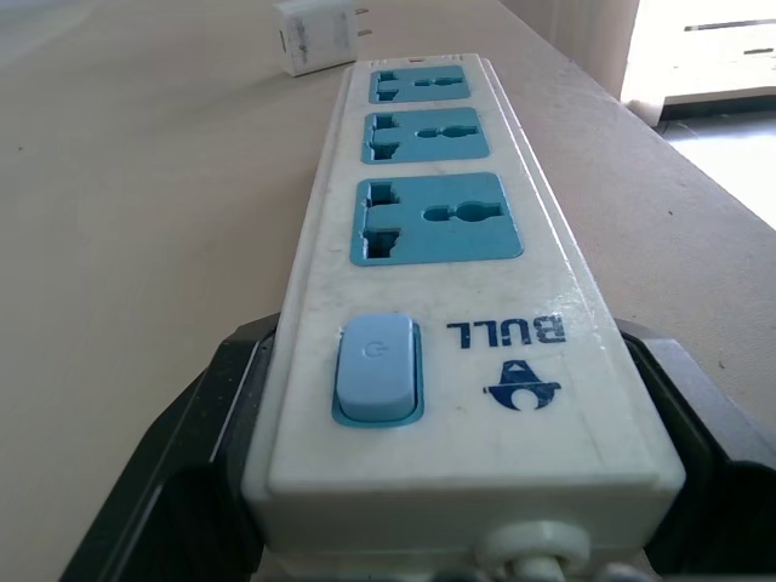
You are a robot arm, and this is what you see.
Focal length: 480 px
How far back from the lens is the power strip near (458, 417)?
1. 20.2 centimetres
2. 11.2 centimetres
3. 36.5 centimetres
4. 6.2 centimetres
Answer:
4
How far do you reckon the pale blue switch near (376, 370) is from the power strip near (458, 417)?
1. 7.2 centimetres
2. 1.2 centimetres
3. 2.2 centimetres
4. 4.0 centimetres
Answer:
2
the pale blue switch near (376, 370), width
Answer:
1.0 centimetres
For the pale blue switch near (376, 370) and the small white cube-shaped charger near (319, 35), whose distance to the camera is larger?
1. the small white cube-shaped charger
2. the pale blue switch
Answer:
1
